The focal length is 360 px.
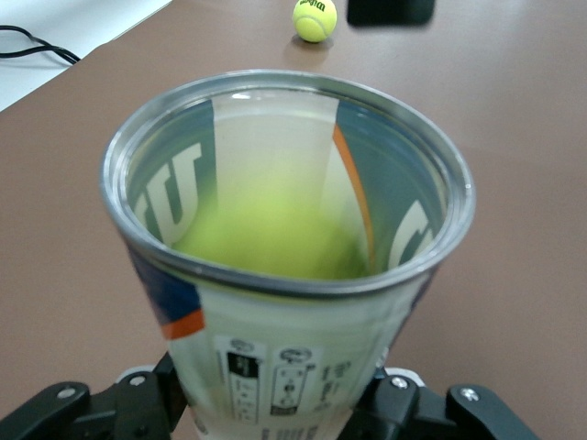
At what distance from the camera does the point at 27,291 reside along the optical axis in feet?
0.889

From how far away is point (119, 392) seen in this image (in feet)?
0.351

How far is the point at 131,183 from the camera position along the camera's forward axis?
0.096m

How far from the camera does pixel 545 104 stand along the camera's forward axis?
19.42 inches

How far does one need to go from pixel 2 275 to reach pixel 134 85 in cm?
28.6

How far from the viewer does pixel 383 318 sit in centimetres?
7.5

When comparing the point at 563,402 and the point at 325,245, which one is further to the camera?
the point at 563,402

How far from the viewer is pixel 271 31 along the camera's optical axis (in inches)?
23.02

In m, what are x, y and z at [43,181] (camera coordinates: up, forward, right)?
(0.042, 0.344, -0.247)

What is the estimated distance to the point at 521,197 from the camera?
1.218 ft

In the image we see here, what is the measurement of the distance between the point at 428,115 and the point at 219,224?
39.4 cm

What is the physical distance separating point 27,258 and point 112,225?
0.068m

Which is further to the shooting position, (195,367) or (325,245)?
(325,245)

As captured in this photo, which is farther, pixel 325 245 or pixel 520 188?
pixel 520 188

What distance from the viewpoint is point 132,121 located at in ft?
0.331

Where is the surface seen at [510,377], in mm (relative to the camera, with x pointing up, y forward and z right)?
(-110, 253, 154)

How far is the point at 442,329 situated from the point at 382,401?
0.637 ft

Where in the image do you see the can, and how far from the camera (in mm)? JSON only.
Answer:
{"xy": [274, 352], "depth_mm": 76}
